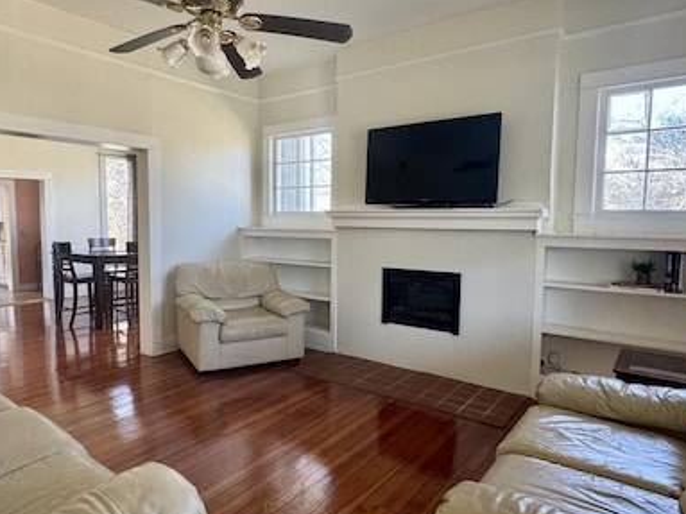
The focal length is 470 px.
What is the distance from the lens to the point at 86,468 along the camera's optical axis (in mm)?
1559

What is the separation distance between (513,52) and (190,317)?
337cm

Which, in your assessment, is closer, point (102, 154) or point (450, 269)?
point (450, 269)

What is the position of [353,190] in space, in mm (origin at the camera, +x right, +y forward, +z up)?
(65, 4699, 656)

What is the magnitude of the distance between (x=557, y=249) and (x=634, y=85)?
1255 mm

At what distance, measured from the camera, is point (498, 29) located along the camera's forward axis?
12.7ft

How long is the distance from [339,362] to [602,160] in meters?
2.68

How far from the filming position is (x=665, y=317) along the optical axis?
365cm

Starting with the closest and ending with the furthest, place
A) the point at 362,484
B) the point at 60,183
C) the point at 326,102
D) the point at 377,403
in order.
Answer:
the point at 362,484 → the point at 377,403 → the point at 326,102 → the point at 60,183

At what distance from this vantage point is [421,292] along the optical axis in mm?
4310

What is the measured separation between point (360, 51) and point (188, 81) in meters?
1.73

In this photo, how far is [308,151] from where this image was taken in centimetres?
526

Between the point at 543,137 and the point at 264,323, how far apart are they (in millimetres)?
2684

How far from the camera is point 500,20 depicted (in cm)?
386

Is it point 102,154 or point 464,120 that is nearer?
point 464,120

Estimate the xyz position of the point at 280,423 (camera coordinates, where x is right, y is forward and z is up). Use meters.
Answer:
(-0.44, 3.11, -1.11)

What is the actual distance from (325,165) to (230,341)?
223 cm

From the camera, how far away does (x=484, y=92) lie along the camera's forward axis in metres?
3.98

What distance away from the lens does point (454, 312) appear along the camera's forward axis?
413 cm

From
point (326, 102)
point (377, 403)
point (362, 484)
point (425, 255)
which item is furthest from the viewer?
point (326, 102)

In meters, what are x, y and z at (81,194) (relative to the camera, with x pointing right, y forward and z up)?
(-4.50, 7.49, 1.07)

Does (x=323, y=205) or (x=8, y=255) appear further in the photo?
(x=8, y=255)

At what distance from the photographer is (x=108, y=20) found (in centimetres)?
372
